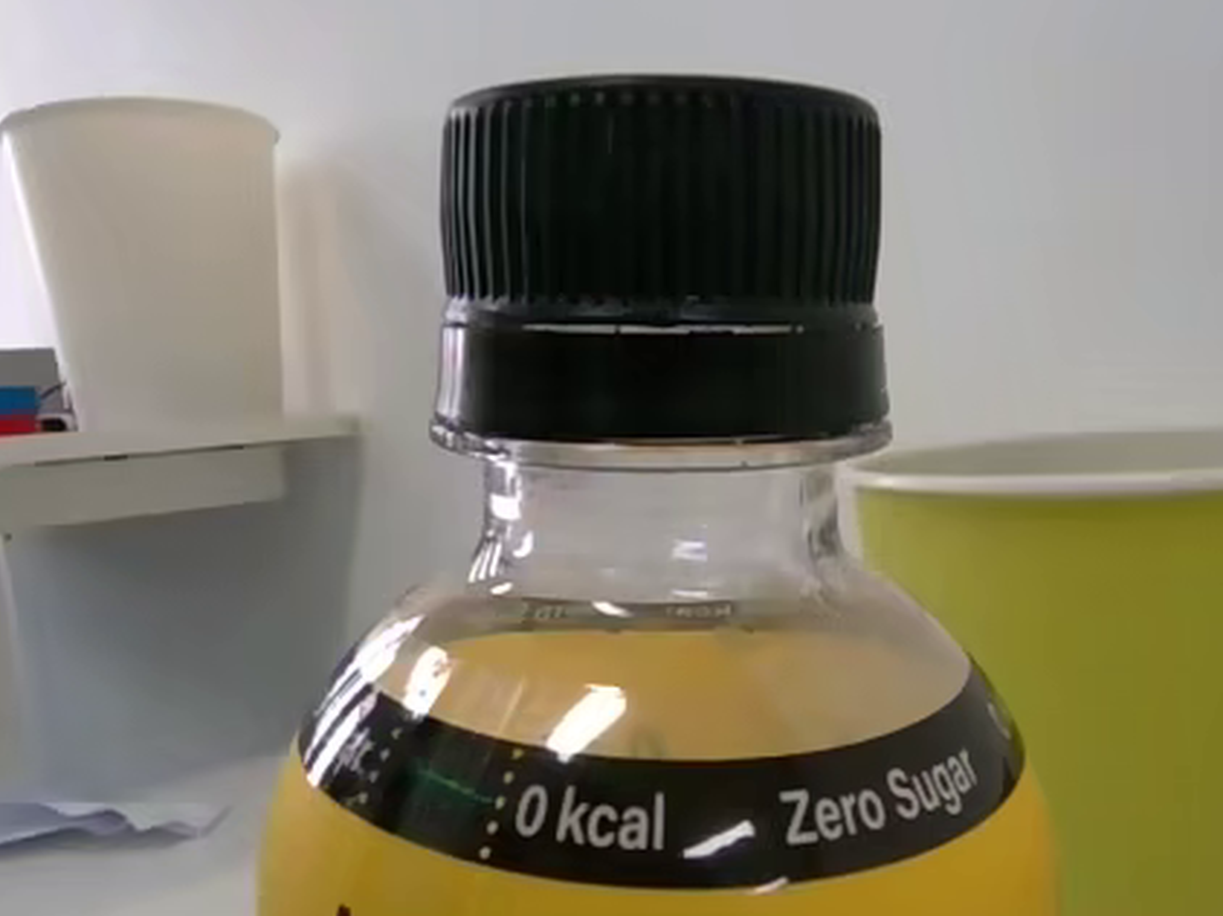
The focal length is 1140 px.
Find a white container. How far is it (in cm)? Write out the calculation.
Position in the image: (155, 253)
Edges: (135, 98), (143, 428)
Span in the image = √((143 - 135)² + (428 - 98)²) = 330 px
Real span ≈ 23.7 cm
Depth = focal length × real span / span in the image = 1140 × 23.7 / 330 = 81.9 cm
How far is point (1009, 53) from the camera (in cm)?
46.0
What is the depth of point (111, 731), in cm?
126.6
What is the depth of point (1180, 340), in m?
0.436
